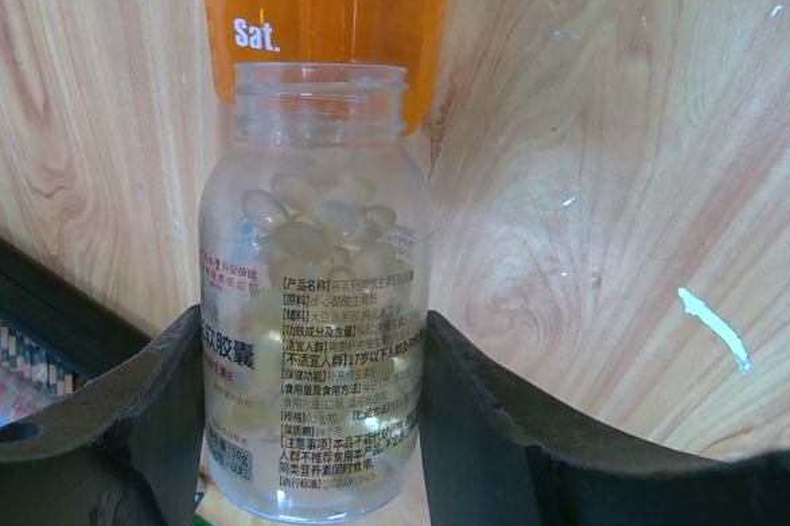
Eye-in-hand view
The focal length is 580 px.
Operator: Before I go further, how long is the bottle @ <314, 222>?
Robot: About 89 millimetres.
